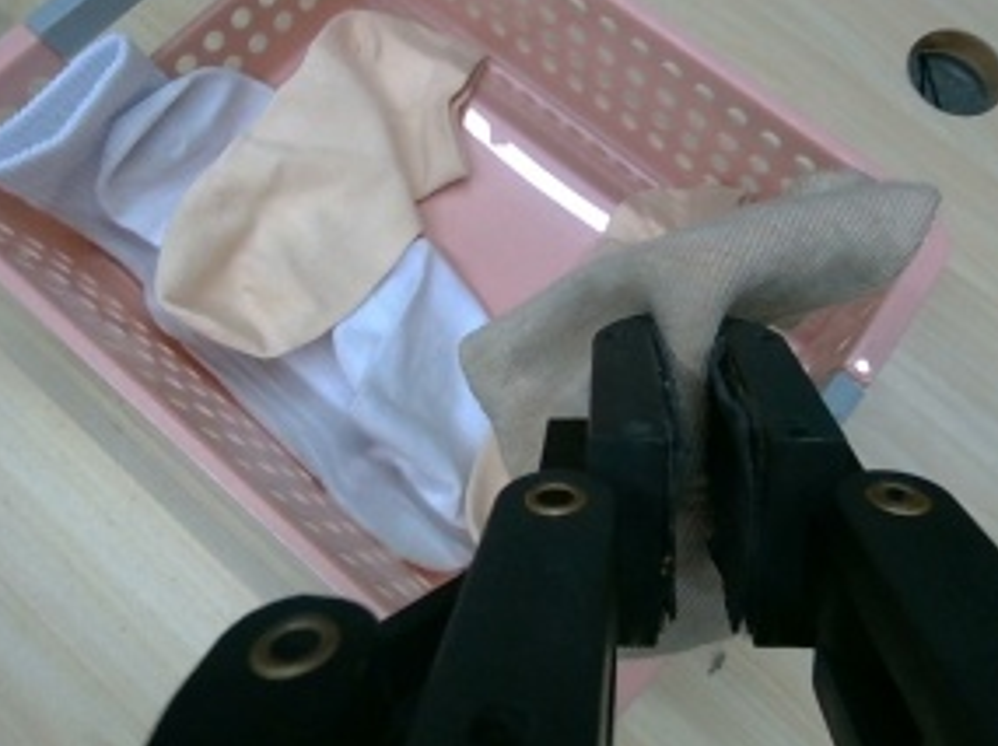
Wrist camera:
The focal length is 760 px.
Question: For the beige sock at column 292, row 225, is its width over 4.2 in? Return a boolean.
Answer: False

